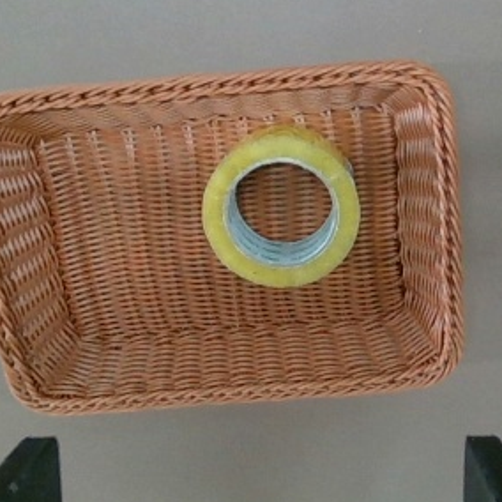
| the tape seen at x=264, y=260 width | 11.2 cm |
